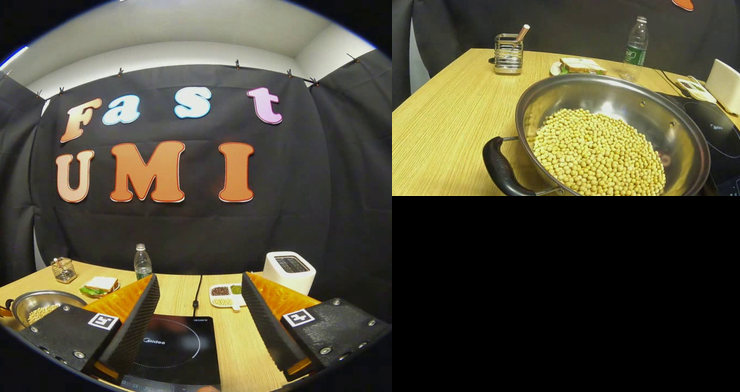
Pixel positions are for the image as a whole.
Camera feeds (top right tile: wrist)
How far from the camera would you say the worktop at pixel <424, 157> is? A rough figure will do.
The worktop at pixel <424, 157> lies at roughly 0.18 m from the camera.

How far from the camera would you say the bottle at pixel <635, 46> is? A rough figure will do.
The bottle at pixel <635, 46> lies at roughly 0.52 m from the camera.

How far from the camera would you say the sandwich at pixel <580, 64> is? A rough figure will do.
The sandwich at pixel <580, 64> lies at roughly 0.50 m from the camera.

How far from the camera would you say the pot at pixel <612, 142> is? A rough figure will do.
The pot at pixel <612, 142> lies at roughly 0.29 m from the camera.

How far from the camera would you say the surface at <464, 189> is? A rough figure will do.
The surface at <464, 189> lies at roughly 0.17 m from the camera.

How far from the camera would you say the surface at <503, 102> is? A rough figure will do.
The surface at <503, 102> lies at roughly 0.35 m from the camera.

